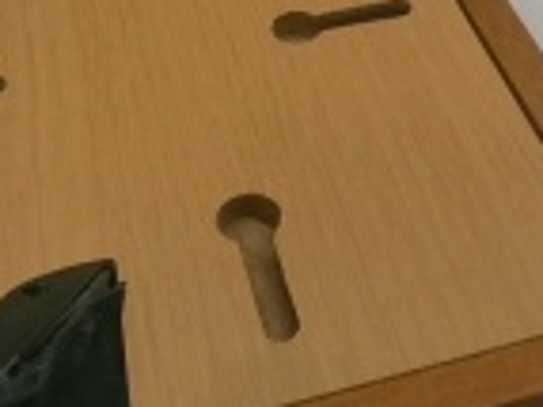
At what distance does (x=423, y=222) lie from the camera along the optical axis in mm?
140

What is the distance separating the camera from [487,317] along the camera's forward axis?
127 mm

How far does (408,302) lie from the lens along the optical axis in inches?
5.12

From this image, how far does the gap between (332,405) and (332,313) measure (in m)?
0.02

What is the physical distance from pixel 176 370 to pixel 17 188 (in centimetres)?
4.9

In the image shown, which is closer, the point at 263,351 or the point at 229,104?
the point at 263,351

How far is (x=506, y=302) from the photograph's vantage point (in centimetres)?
12.8

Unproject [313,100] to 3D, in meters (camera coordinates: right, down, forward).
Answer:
(0.008, -0.019, 0.159)

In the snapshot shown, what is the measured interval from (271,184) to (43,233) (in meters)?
0.04

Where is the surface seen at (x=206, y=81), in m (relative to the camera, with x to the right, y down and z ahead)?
(-0.012, -0.023, 0.165)

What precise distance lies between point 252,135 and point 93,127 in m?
0.03

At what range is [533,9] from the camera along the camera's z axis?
0.20 m

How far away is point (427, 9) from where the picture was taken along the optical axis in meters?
0.17

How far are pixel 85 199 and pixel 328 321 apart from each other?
0.05 metres

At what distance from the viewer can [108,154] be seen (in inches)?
6.14

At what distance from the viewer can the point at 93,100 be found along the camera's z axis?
164mm

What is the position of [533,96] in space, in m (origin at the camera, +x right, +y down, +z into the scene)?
(0.050, -0.020, 0.155)

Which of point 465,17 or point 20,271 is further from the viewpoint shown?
point 465,17

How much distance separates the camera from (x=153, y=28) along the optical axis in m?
0.17

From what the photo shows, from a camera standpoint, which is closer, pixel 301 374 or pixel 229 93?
pixel 301 374

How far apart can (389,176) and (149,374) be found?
5.4cm
